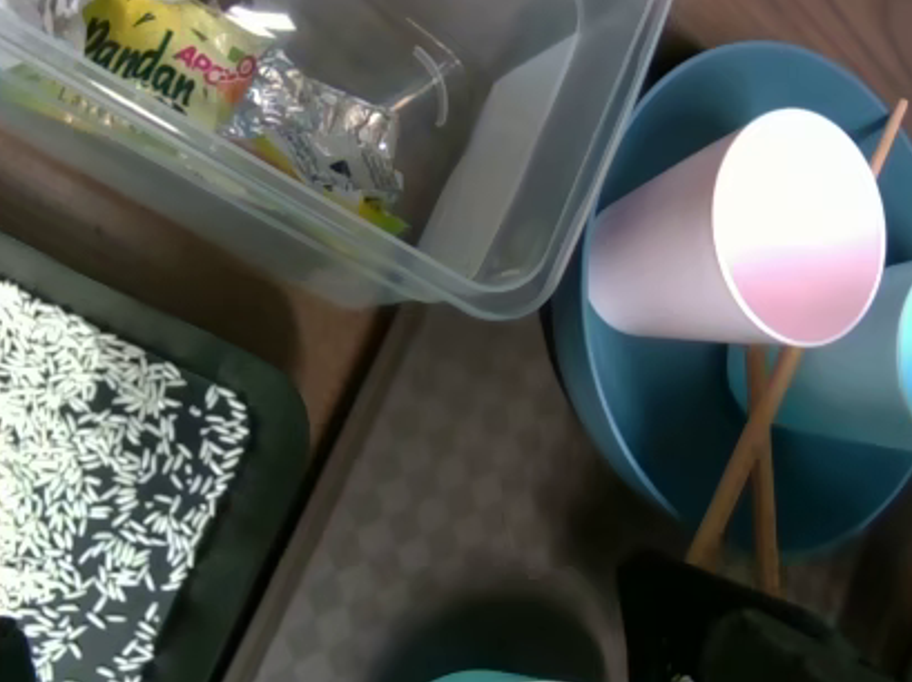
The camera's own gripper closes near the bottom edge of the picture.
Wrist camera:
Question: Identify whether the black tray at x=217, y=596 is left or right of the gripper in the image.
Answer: left

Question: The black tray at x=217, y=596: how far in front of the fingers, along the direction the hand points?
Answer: 12.2 cm

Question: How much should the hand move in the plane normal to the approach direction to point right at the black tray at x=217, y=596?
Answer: left: 5.0 cm / down: 9.8 cm

